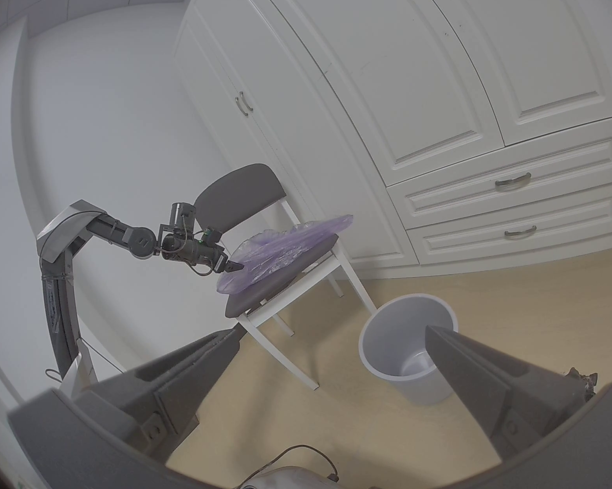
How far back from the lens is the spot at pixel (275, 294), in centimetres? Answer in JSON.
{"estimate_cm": 56.3}
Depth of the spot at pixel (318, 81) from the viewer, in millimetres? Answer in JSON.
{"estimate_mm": 554}
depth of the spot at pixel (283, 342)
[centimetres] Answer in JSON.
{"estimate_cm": 98.8}
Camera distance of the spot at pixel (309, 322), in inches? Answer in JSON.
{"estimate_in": 40.0}
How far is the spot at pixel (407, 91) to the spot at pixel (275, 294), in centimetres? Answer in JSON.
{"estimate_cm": 68.0}
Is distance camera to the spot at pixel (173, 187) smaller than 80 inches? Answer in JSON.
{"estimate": true}
